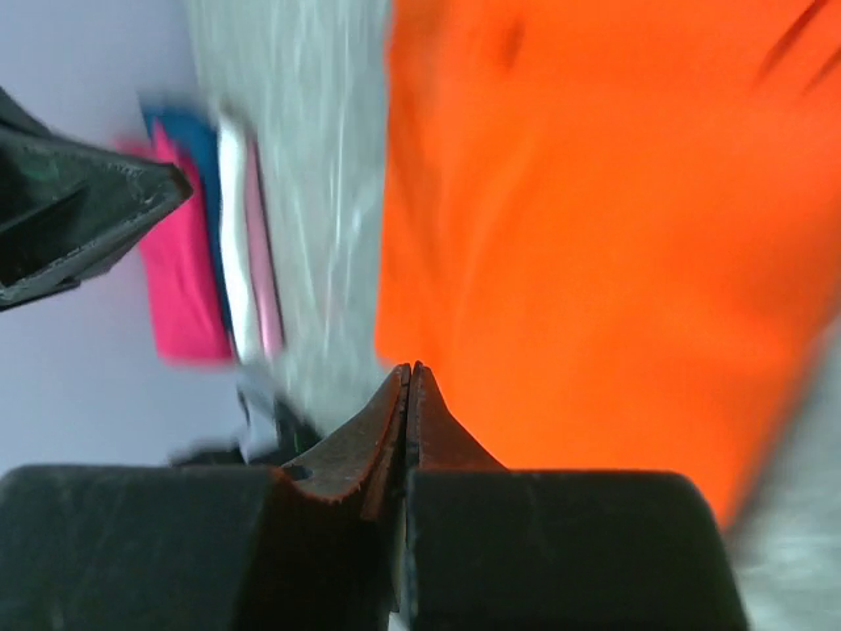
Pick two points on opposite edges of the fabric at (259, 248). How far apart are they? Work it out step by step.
Physical span ≈ 21.5 cm
Edge pixels: (247, 160), (274, 355)
Span in pixels = √((274 − 247)² + (355 − 160)²) = 197 px
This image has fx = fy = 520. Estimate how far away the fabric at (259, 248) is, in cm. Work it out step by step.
Distance = focal length × physical span ÷ span in pixels = 520 × 21.5 ÷ 197 = 56.8 cm
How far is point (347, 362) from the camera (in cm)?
45.2
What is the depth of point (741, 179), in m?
0.15
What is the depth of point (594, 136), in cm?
18.1
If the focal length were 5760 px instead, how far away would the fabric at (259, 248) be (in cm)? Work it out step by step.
Distance = focal length × physical span ÷ span in pixels = 5760 × 21.5 ÷ 197 = 628.6 cm
